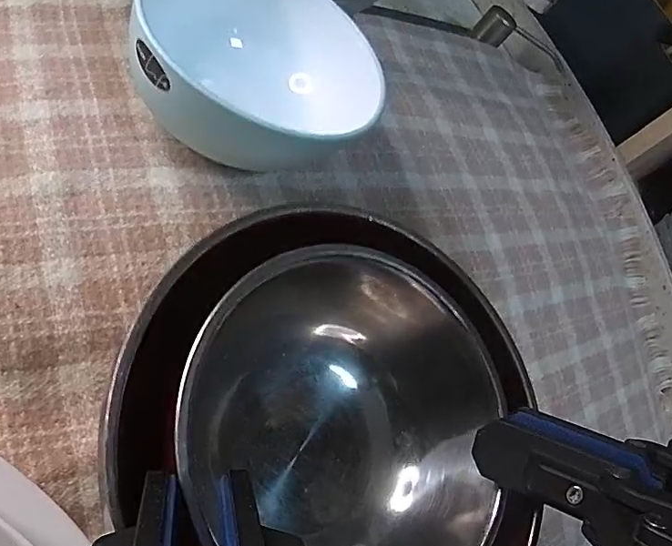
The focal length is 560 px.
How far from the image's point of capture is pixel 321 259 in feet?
0.525

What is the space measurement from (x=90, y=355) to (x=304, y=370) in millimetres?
75

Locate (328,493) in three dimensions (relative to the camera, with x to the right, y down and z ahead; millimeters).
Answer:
(-1, 69, 169)

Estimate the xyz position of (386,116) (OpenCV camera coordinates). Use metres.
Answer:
(0.033, -0.092, 0.323)

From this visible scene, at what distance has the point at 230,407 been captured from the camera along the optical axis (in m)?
0.149

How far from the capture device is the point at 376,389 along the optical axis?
18.5cm

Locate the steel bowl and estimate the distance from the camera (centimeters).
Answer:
(345,393), 18.1 centimeters

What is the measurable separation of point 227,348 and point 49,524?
71mm

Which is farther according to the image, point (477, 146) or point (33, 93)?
point (477, 146)

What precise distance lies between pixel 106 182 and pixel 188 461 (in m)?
0.137

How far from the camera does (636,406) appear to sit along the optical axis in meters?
0.368

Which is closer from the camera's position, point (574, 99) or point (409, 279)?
point (409, 279)

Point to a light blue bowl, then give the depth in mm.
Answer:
(261,65), 241 mm

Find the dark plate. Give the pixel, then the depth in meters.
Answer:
(138, 364), 0.119 meters

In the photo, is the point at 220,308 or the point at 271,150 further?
the point at 271,150

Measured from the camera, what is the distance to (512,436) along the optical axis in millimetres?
160

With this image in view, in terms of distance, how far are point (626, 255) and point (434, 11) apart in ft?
0.916

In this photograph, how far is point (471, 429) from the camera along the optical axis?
0.180 meters

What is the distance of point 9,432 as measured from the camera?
15.2 centimetres

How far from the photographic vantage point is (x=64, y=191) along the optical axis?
0.198 metres
